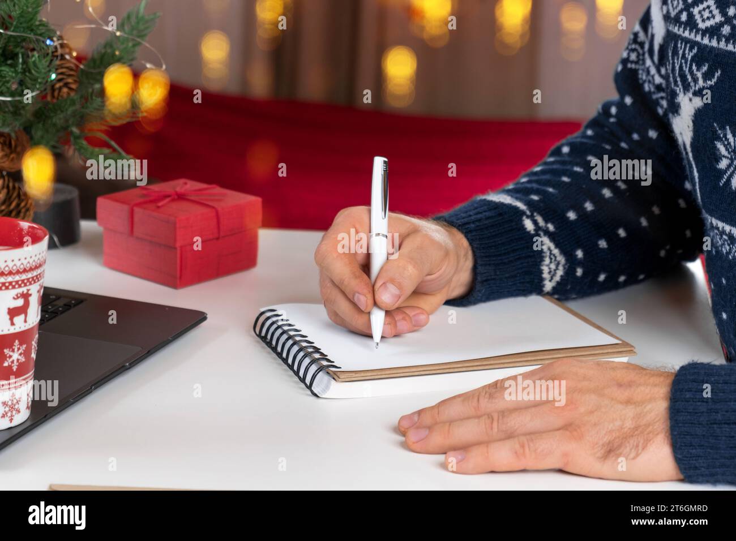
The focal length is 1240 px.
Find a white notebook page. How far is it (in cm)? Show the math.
Location: (448, 335)
Endpoints: (289, 320), (613, 338)
Size in the image = sqrt((613 - 289)**2 + (338 - 320)**2) = 324 px
True size ~ 23.0 cm
Depth = focal length * true size / size in the image = 1240 * 23.0 / 324 = 88.0 cm
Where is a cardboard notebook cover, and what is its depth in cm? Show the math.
Location: (500, 360)
Endpoints: (333, 377), (630, 344)
Size in the image = sqrt((630 - 333)**2 + (377 - 344)**2) = 299 px
True size ~ 20.3 cm
Depth = focal length * true size / size in the image = 1240 * 20.3 / 299 = 84.2 cm
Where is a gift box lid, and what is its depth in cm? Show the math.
Location: (178, 211)
Endpoints: (97, 213), (260, 211)
Size in the image = sqrt((260 - 97)**2 + (213 - 211)**2) = 163 px
True size ~ 13.6 cm
Depth = focal length * true size / size in the image = 1240 * 13.6 / 163 = 103.5 cm
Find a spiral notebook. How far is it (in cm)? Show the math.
Location: (433, 347)
Endpoints: (274, 352), (630, 344)
Size in the image = sqrt((630 - 274)**2 + (352 - 344)**2) = 356 px
True size ~ 24.6 cm
Depth = focal length * true size / size in the image = 1240 * 24.6 / 356 = 85.7 cm
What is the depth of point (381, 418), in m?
0.78
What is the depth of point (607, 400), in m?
0.75
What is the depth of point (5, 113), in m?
0.95
